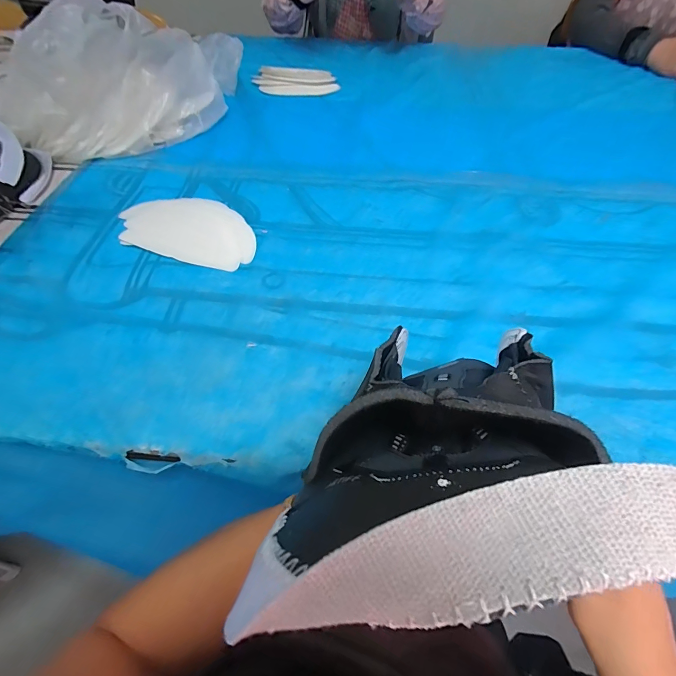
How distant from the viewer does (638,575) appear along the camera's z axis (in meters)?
0.084

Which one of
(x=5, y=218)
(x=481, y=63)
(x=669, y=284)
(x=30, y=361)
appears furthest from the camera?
(x=481, y=63)

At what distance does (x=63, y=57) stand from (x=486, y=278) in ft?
2.316

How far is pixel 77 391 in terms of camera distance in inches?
14.52

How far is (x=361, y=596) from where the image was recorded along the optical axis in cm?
9.1

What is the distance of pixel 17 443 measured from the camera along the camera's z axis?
1.157 feet

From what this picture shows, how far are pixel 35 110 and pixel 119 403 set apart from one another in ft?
1.841

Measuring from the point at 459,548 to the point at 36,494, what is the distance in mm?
487

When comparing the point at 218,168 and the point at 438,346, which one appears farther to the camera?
the point at 218,168

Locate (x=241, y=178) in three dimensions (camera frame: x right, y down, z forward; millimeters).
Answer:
(-165, -273, 622)

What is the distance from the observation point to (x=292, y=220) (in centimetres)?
54.5

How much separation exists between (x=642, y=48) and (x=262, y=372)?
1.252 m

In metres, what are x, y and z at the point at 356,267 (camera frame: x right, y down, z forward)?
(0.025, -0.094, 0.488)

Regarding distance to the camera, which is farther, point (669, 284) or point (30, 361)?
point (669, 284)

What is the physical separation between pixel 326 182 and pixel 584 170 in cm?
45.1

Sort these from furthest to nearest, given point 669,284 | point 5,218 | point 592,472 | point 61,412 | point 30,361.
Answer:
point 5,218 > point 669,284 > point 30,361 > point 61,412 > point 592,472

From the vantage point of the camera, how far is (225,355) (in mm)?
400

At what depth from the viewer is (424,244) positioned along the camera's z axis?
1.682 ft

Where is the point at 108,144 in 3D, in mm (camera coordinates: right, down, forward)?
(-409, -345, 649)

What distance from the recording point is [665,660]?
19.0cm

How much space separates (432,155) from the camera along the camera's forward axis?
667mm

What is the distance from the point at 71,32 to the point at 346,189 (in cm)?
43.3

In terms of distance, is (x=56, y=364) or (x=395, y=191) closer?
(x=56, y=364)
